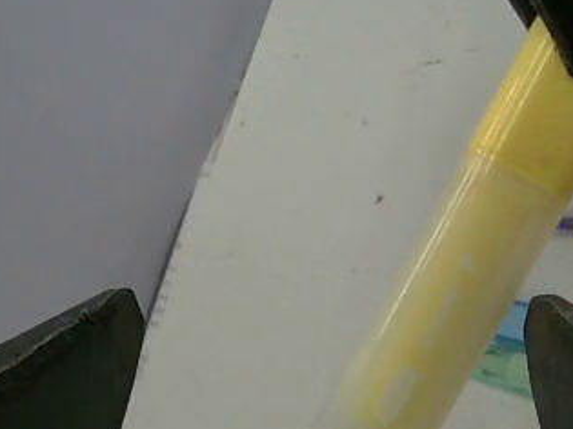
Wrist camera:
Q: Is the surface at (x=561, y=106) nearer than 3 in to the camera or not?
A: no
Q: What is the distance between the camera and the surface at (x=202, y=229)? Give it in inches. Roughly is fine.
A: It's roughly 26 in from the lens.
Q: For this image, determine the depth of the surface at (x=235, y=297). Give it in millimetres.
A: That's 597 mm.
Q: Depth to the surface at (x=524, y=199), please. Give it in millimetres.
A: It's 136 mm away.
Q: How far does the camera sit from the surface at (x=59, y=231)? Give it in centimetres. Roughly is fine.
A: 64 cm or so.
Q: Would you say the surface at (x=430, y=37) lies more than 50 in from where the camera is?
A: no
